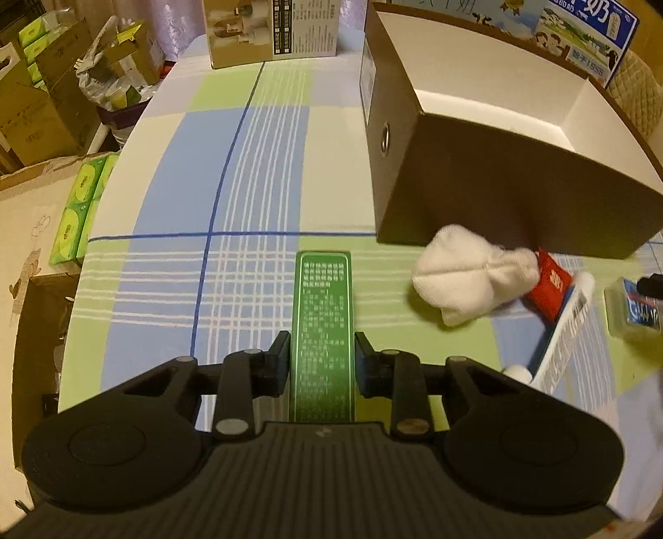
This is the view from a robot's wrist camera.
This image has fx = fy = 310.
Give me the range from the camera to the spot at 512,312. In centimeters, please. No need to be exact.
21 centimeters

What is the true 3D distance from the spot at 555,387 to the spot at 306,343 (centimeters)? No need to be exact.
21 centimeters

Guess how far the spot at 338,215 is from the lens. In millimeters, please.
249 millimeters

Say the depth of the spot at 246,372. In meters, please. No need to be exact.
0.09 meters

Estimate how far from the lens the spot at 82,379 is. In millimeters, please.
169 millimeters

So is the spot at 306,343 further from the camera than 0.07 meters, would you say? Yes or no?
yes

